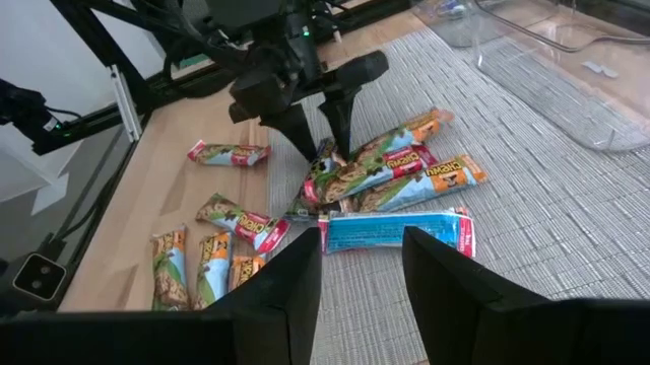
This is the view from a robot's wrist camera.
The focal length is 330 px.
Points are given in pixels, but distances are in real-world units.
What's the spatial distance between the spot at [217, 95] and the spot at [467, 91]? -> 45.6 centimetres
So how far away from us is the spot at [347, 53] in this picture? -> 58.3 centimetres
How far off is the spot at [374, 191] from whoever took this picture? -> 31.4 centimetres
From the camera, how far is the spot at [540, 141]? -> 31.1 centimetres
Is the spot at [459, 320] farther from the camera than the spot at [15, 183], or is it the other way around? -> the spot at [15, 183]
